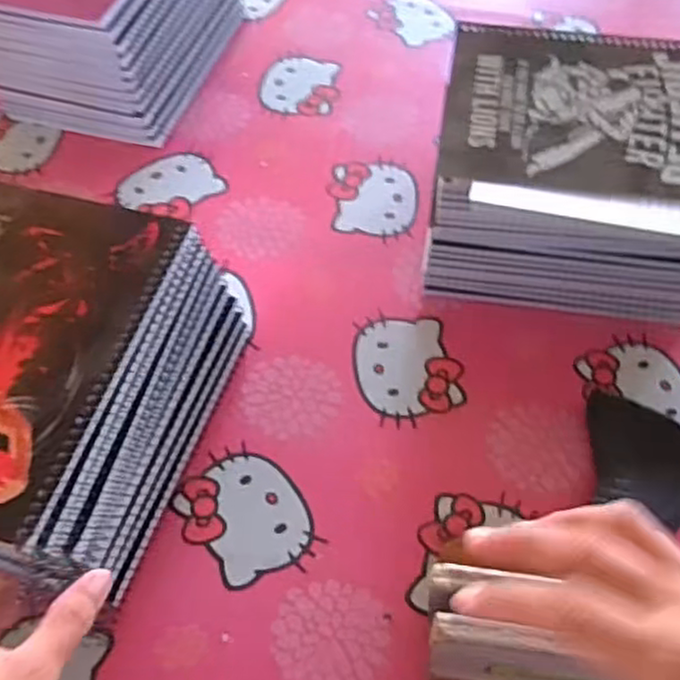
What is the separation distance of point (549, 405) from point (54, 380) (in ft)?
1.00

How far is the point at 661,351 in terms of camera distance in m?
0.48

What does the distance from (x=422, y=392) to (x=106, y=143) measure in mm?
362

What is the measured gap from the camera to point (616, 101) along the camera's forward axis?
45.3 cm

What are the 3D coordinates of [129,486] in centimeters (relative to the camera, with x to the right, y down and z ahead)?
(-12.0, 8.4, 41.9)

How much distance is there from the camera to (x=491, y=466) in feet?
1.49

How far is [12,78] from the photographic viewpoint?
0.62 metres

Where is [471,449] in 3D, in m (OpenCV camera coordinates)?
(0.088, 0.073, 0.462)

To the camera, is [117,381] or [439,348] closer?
[117,381]

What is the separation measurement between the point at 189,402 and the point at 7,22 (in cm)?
34.4

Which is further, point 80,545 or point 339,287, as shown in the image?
point 339,287

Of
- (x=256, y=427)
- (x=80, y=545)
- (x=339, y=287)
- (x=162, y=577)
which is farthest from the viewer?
(x=339, y=287)

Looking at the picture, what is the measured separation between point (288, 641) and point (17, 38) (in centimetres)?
49.7

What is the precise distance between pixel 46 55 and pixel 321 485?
0.41 m

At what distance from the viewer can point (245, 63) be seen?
67.8cm

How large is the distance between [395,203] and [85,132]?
28.4 centimetres

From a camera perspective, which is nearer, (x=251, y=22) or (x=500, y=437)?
(x=500, y=437)

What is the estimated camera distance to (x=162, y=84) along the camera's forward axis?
2.023ft

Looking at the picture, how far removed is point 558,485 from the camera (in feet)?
1.45

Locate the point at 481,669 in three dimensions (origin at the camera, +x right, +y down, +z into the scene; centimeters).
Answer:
(7.1, 16.5, 34.7)

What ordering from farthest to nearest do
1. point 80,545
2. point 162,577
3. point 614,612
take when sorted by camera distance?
point 162,577
point 80,545
point 614,612

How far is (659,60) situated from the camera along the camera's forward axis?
0.47m

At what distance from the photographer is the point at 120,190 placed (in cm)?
60.1
